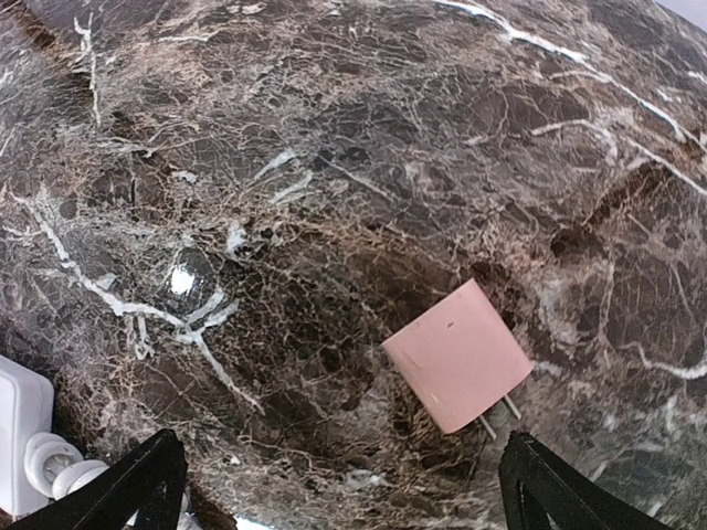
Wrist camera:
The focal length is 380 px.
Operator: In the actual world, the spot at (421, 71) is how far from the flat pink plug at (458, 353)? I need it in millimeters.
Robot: Looks like 151 millimeters.
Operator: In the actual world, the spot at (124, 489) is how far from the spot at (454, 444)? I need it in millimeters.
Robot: Looks like 126 millimeters.
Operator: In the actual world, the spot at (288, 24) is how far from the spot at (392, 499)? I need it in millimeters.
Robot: Looks like 262 millimeters.
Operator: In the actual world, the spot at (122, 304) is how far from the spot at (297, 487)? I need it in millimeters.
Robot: Looks like 120 millimeters.
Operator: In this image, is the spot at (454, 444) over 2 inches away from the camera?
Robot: yep
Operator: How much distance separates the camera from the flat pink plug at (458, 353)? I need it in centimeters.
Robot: Roughly 12.5 centimeters.
